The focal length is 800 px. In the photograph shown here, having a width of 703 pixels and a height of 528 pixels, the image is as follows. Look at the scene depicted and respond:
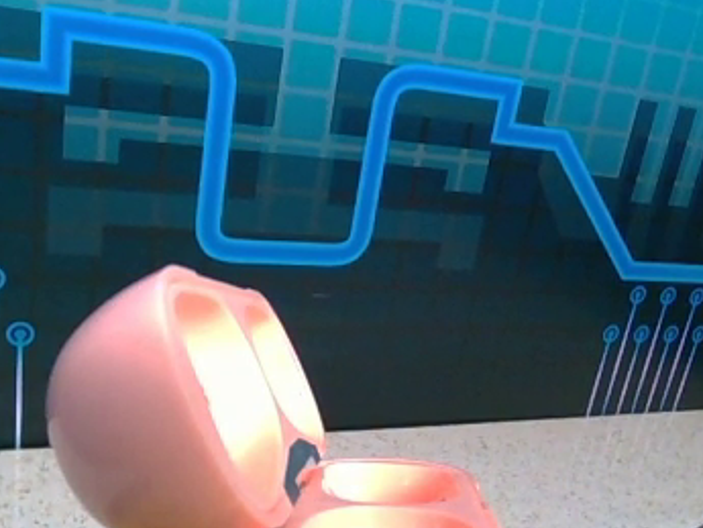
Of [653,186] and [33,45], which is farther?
[653,186]

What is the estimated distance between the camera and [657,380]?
0.769 m

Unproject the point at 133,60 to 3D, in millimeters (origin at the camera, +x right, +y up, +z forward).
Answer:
(-135, 126, 502)

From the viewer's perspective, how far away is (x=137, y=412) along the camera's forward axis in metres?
0.051

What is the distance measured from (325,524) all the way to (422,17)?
532 mm

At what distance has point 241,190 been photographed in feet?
1.819

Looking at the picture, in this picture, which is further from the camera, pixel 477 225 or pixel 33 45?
pixel 477 225

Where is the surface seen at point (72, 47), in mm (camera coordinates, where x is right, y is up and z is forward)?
(-168, 130, 488)

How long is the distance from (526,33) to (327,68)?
0.158 meters

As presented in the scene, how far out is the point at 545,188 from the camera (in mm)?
645

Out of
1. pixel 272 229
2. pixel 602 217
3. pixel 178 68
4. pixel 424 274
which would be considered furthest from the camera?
pixel 602 217

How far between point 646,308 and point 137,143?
47.9 cm

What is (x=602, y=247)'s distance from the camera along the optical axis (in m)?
0.688

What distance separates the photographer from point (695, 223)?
0.717 metres

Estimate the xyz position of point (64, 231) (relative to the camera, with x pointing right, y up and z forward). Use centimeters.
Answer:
(-18.7, 2.1, 52.0)

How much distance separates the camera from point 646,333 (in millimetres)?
743

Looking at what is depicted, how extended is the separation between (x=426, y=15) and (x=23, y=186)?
11.52 inches

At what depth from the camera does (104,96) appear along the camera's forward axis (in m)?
0.503

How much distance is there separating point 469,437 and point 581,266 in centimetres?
17.7

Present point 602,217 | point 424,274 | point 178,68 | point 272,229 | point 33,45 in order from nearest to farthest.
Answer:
point 33,45, point 178,68, point 272,229, point 424,274, point 602,217

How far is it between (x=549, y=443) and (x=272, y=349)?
0.637m

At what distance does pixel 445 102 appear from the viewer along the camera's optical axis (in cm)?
58.9

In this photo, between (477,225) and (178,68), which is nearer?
(178,68)
